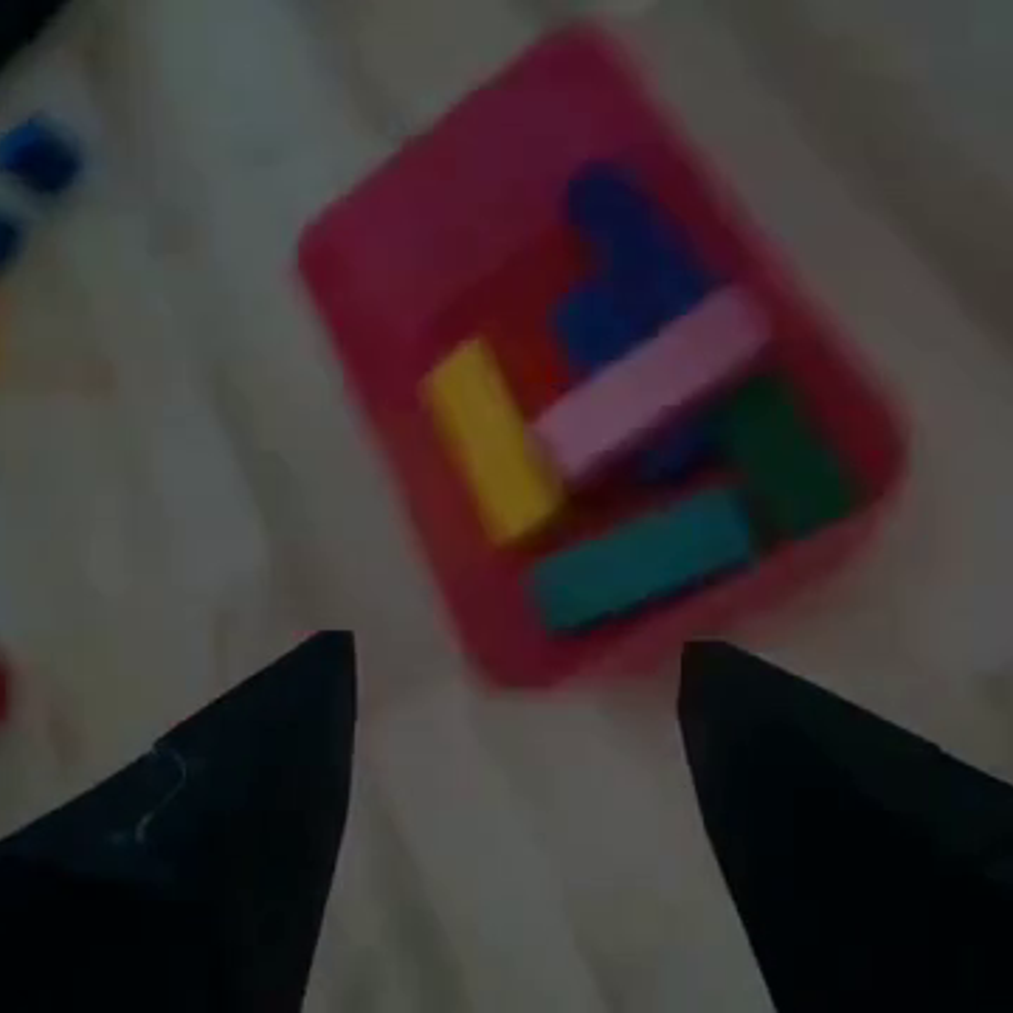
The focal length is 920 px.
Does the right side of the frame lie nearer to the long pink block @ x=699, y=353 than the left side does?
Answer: yes
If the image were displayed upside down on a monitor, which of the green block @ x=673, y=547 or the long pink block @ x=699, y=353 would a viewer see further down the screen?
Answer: the long pink block
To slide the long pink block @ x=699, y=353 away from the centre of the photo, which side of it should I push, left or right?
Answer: left
